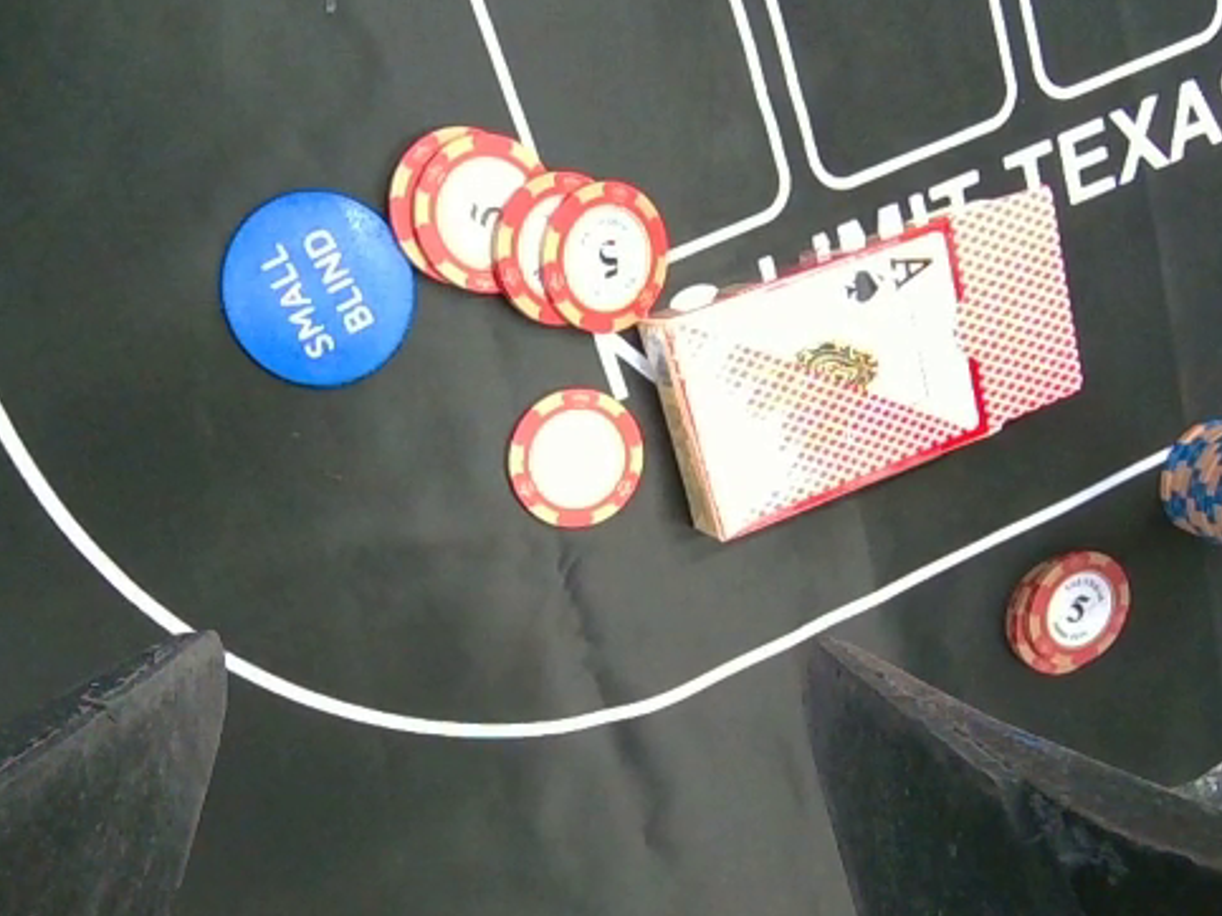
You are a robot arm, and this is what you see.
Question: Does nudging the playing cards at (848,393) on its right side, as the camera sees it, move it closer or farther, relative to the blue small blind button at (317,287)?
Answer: closer

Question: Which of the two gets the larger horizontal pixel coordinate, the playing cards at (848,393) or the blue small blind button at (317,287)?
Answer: the playing cards

